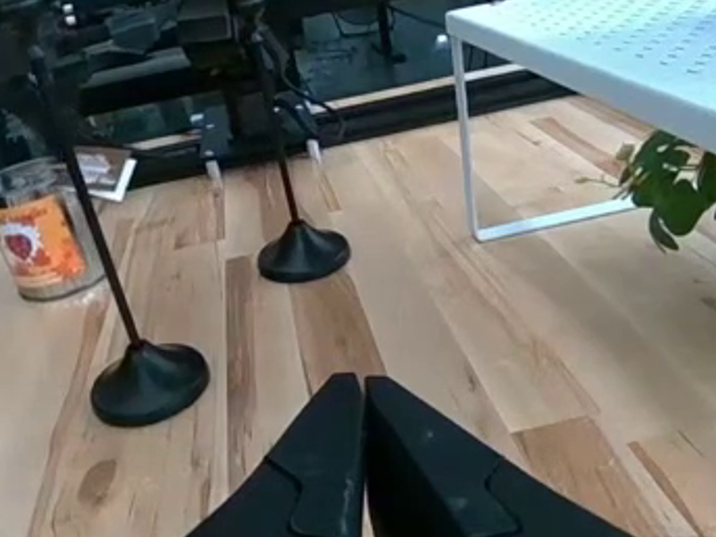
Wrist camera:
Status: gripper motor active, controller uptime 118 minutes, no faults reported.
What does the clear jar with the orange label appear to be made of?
The jar appears to be made of clear glass or plastic.

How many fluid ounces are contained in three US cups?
Three US cups contain 24 US fluid ounces.

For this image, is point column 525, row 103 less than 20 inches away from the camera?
no

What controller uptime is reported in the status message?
The reported controller uptime is 118 minutes.

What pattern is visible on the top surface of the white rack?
The top surface has a pattern of small perforations.

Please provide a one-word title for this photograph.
Workspace

